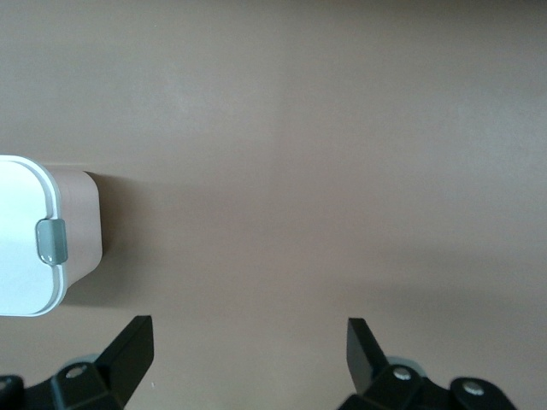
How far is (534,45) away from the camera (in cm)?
50.5

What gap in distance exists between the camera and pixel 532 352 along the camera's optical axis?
1.885 feet

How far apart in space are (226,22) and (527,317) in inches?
28.30

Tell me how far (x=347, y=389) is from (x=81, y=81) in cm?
74.3

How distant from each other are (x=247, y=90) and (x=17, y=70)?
42.3cm

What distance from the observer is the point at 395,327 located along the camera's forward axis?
0.592 metres

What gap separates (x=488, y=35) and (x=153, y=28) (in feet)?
1.780

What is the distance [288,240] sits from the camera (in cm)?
58.9

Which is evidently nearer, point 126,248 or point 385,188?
point 385,188

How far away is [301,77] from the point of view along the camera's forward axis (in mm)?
546

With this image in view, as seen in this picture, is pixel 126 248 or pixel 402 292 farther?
pixel 126 248

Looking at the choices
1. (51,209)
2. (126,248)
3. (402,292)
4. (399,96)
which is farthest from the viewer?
(126,248)

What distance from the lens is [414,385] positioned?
0.329 ft

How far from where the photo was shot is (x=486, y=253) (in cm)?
55.8

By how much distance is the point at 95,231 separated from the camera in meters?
0.584

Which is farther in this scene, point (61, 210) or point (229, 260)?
point (229, 260)

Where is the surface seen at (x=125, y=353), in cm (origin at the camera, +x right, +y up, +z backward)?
(-5.6, -5.4, -12.2)

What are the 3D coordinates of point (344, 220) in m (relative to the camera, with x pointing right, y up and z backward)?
(0.120, -0.025, -0.574)

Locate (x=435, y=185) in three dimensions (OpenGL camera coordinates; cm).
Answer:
(26.7, 3.4, -55.0)

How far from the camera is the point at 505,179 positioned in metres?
0.538

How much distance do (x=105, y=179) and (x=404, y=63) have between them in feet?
1.827

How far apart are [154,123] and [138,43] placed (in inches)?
5.35

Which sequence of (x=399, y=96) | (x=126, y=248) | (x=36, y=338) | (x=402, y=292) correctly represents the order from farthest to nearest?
(x=36, y=338), (x=126, y=248), (x=402, y=292), (x=399, y=96)
